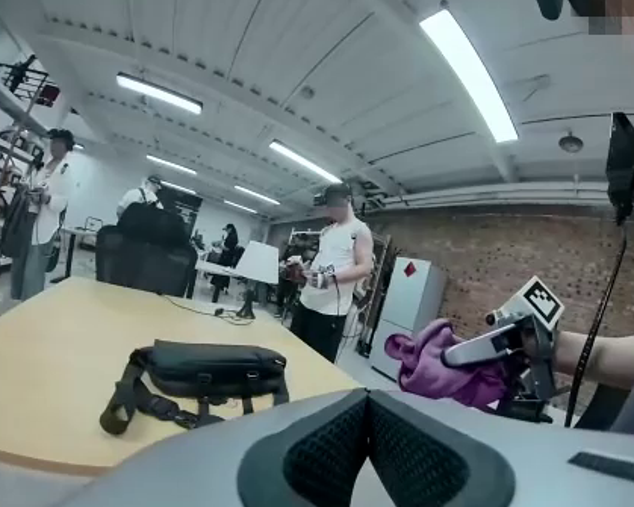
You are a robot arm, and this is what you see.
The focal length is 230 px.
Q: At what distance from the camera does the spot at pixel x=173, y=139 appear? (in meters) Answer in JSON.
A: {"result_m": 4.26}
Q: At what distance from the camera does the spot at pixel x=176, y=326 appear? (in meters) Answer in JSON.
A: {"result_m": 0.74}
Q: At what distance from the camera does the spot at pixel x=350, y=147 appear? (in meters) Answer in JSON.
A: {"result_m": 3.14}
Q: At what distance from the camera does the spot at pixel x=329, y=171 appear? (in meters) Answer in JSON.
A: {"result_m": 3.32}
Q: At what distance from the camera does the spot at pixel x=312, y=192 appear? (in meters) Answer in JSON.
A: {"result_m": 4.91}
Q: At what distance from the camera does the spot at pixel x=359, y=153 appear? (in meters) Answer in JSON.
A: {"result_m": 3.21}
Q: Could you work out the distance between the spot at pixel x=350, y=147 and the spot at pixel x=176, y=326? (in meters) Answer in JSON.
A: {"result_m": 3.12}
Q: Can you tell how far the spot at pixel x=546, y=226 is from the camera? (in meters) Answer in JSON.
A: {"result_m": 1.75}
